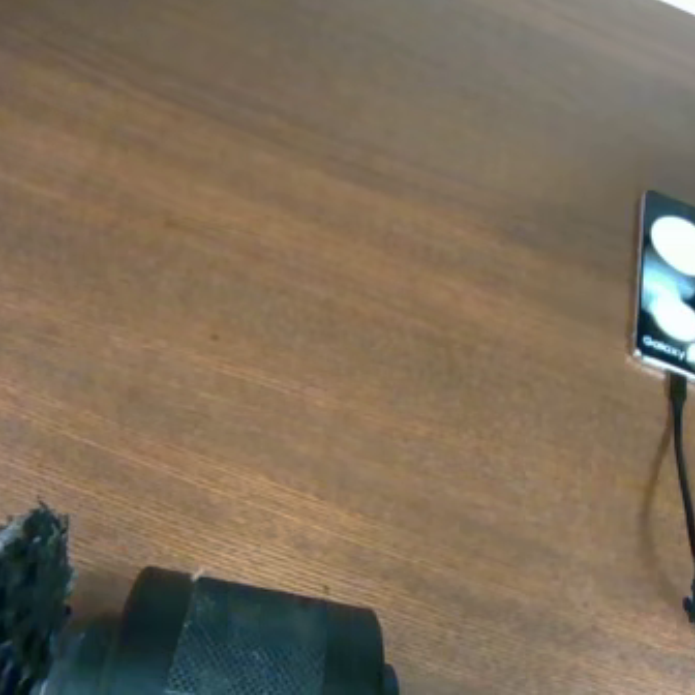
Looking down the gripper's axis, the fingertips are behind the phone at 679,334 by 13.7 in.
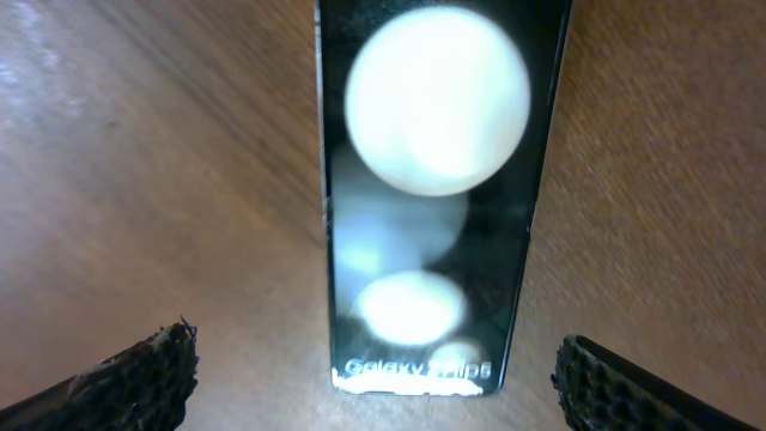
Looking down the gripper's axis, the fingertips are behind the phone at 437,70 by 2.1 in.
